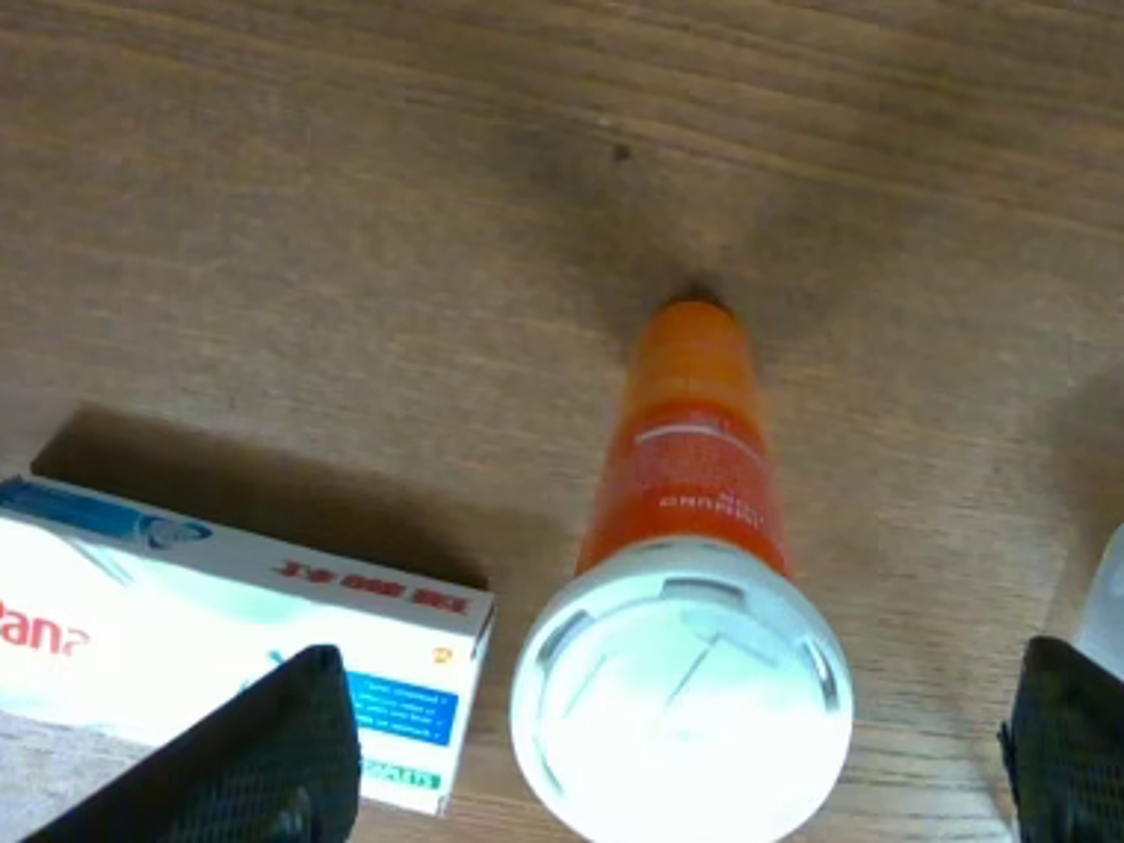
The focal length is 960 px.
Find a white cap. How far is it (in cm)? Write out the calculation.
Location: (678, 687)
Edge pixels: (563, 590), (797, 824)
Span in pixels = √((797 - 563)² + (824 - 590)²) = 331 px
Real span ≈ 3.4 cm
Distance = focal length × real span / span in pixels = 960 × 3.4 / 331 = 9.9 cm
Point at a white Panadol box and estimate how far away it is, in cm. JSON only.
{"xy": [128, 607], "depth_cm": 21.5}
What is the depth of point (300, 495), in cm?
23.7
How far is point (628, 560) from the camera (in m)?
0.099
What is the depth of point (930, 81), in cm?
21.1
